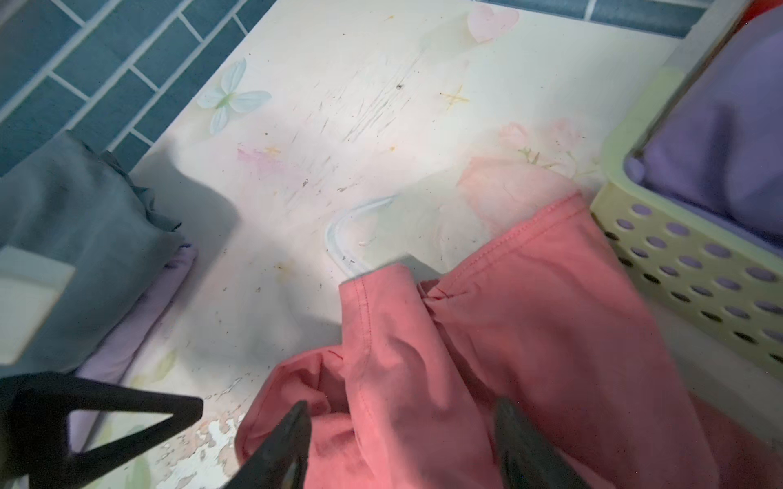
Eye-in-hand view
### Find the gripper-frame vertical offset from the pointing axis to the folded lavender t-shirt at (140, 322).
Down: 6.4 cm.

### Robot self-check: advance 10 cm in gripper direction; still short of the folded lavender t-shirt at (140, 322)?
Yep.

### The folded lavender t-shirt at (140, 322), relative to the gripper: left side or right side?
Left.

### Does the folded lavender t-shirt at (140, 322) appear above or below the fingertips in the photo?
Above.

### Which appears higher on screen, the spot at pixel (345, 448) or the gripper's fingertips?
The gripper's fingertips.

